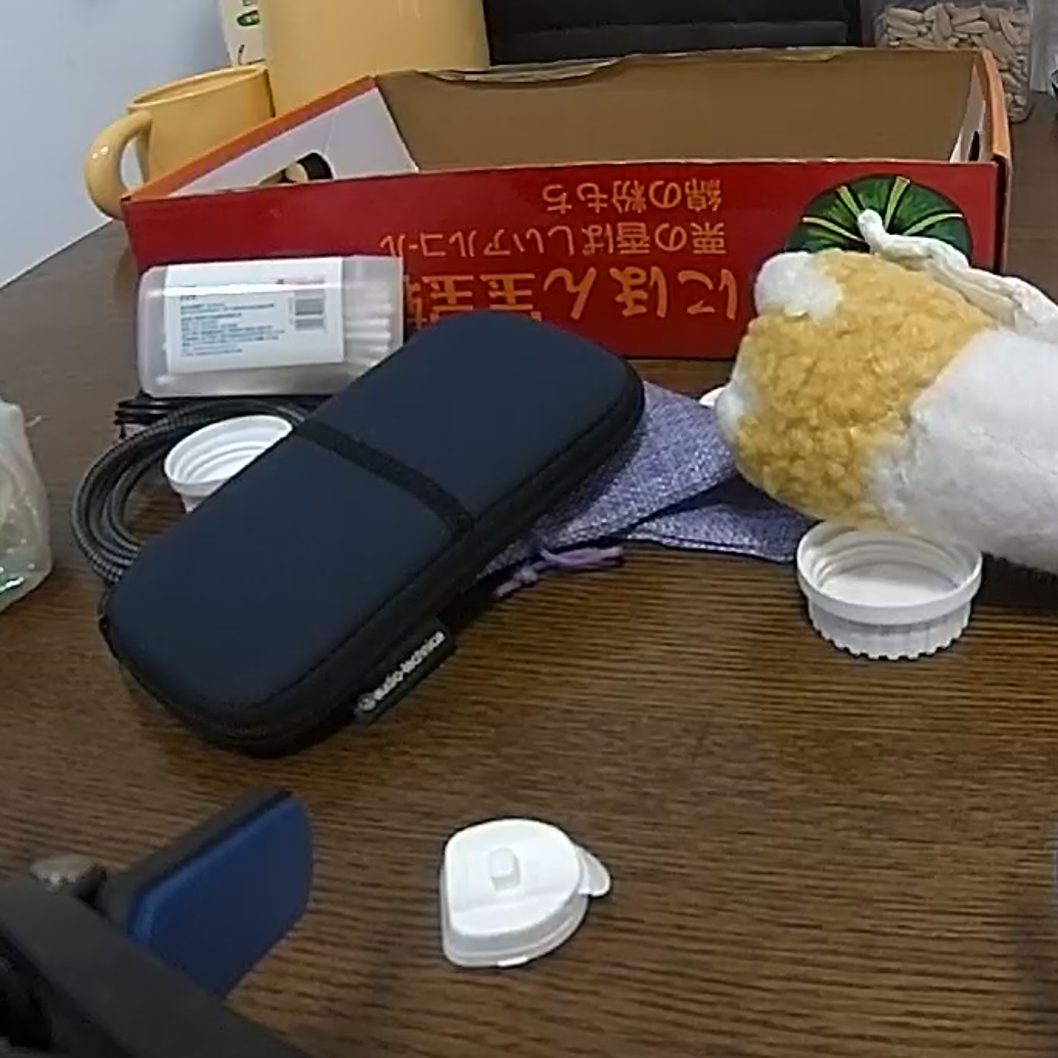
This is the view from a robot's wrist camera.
Which of the white plastic cap at [519, 882] or the plush toy at [905, 386] would a compact lightbox more easily hold for photographing?
The white plastic cap.
If the camera panned right, would the plush toy at [905, 386]'s distance from the centre of the view grow?
No.
If someone behind the camera can't find the white plastic cap at [519, 882], should I say check to the left or right of the plush toy at [905, 386]?
Left.
